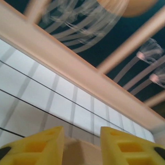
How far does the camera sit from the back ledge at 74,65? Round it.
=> 0.60 metres
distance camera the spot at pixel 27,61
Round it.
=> 0.51 metres
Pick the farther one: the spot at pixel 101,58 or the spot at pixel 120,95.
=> the spot at pixel 120,95
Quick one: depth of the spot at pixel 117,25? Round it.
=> 0.49 metres
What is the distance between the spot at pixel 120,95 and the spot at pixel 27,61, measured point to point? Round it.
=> 0.47 metres
